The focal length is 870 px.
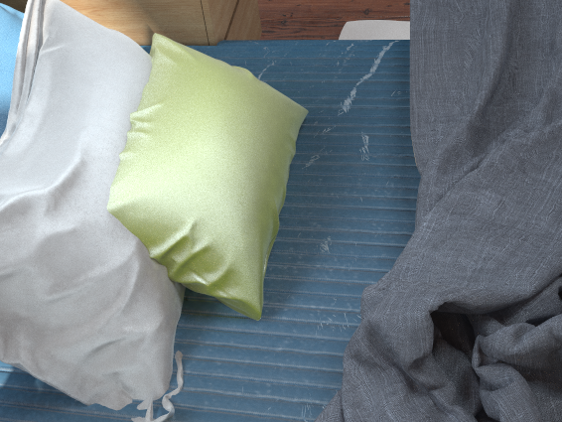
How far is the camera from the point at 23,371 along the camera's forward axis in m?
1.32

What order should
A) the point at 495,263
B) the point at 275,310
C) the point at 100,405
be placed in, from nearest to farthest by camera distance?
the point at 495,263 → the point at 100,405 → the point at 275,310

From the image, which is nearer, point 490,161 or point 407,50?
point 490,161

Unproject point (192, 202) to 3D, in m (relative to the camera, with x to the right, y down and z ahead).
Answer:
(-0.13, -0.01, 1.29)

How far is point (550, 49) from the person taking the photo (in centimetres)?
154

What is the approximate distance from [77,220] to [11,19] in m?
0.65

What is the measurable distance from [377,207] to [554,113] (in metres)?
0.32

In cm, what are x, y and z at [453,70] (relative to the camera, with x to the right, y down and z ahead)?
(30, -25, 154)

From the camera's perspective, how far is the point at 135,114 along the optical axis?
54.3 inches

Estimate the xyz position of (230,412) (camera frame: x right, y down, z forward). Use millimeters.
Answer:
(-71, 276, 1238)

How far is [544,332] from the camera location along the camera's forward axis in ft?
3.38

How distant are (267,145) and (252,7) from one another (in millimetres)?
900

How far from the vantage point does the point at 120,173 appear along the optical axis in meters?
1.29

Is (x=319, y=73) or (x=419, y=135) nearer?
(x=419, y=135)

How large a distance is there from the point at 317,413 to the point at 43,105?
0.64 metres

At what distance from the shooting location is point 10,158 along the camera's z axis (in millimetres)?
1292

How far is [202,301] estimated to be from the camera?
137 centimetres

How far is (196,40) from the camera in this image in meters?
1.86

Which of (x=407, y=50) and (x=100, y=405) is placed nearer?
(x=100, y=405)

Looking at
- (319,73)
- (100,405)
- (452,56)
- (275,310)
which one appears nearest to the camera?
(100,405)

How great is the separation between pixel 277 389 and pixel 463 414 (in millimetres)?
291

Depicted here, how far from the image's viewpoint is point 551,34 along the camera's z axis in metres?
1.56

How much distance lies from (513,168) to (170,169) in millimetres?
507
